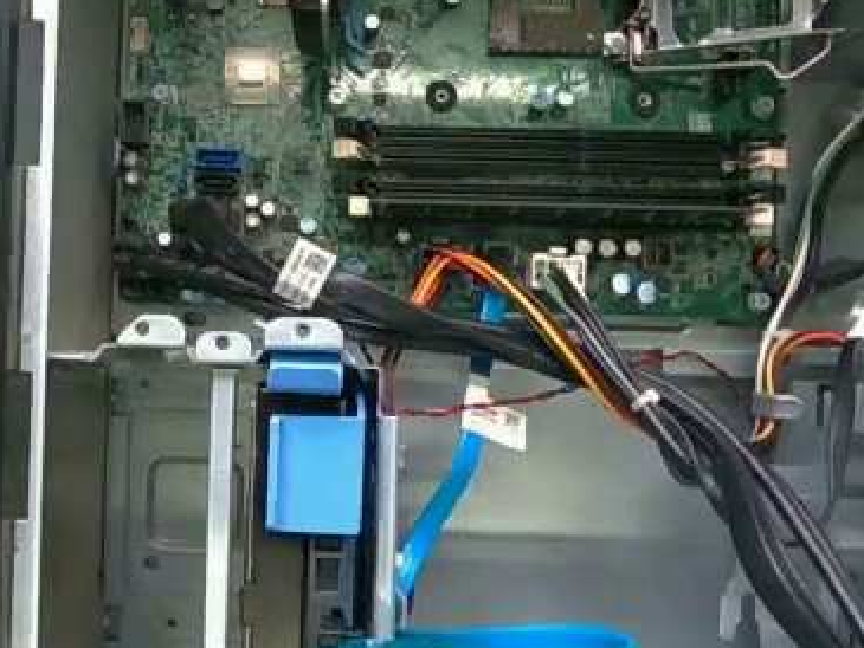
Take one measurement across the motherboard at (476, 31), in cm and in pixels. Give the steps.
Real span ≈ 21.5 cm
Edges: (127, 16), (709, 41)
Span in pixels = √((709 - 127)² + (41 - 16)²) = 583 px
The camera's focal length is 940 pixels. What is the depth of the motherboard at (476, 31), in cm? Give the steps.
Depth = focal length · real span / span in pixels = 940 · 21.5 / 583 = 34.7 cm
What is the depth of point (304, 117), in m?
0.351
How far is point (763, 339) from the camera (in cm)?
34.9
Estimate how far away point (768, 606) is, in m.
0.242
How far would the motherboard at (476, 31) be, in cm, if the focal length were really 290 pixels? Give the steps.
Depth = focal length · real span / span in pixels = 290 · 21.5 / 583 = 10.7 cm
